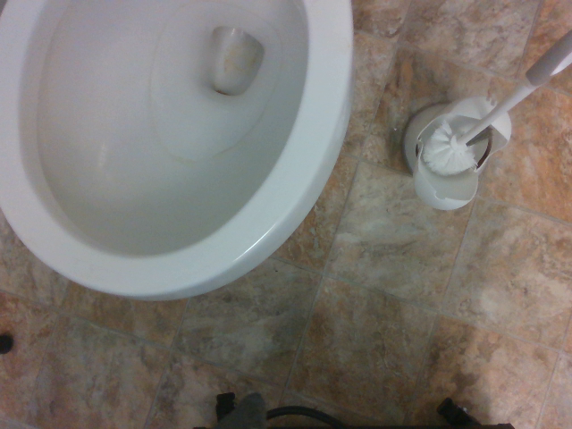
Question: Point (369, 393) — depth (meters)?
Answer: About 0.875 m from the camera.

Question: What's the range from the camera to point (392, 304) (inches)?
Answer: About 34.6 in from the camera.

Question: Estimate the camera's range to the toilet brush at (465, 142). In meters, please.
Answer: Its depth is about 0.742 m.

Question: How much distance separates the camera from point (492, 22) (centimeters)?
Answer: 89.1 cm.

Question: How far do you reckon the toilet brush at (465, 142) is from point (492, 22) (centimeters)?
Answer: I'd say 27.5 cm.

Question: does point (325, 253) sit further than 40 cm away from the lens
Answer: yep

